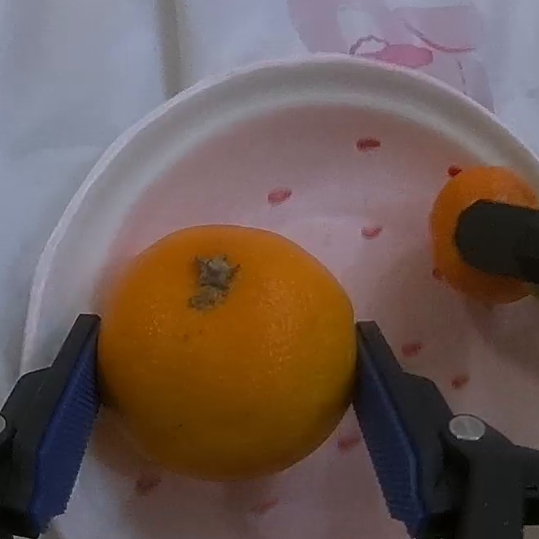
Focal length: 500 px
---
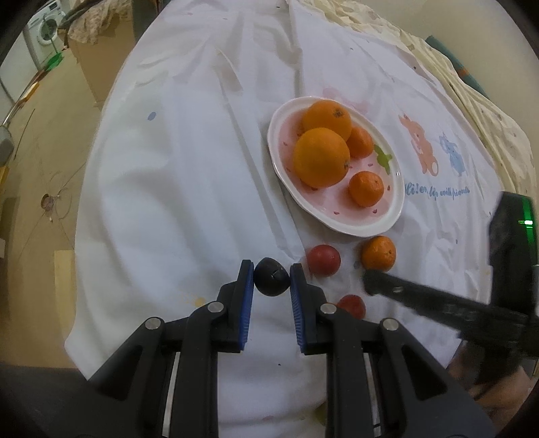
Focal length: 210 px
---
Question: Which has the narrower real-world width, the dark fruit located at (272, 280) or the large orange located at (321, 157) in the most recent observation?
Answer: the dark fruit

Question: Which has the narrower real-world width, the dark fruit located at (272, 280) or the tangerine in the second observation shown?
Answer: the dark fruit

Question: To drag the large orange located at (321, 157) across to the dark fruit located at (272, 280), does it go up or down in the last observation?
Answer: down

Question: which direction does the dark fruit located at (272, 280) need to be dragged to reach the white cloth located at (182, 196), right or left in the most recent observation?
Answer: left

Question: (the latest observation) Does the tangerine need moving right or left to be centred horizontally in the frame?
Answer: left

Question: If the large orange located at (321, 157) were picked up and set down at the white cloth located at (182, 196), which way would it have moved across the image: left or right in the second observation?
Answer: left

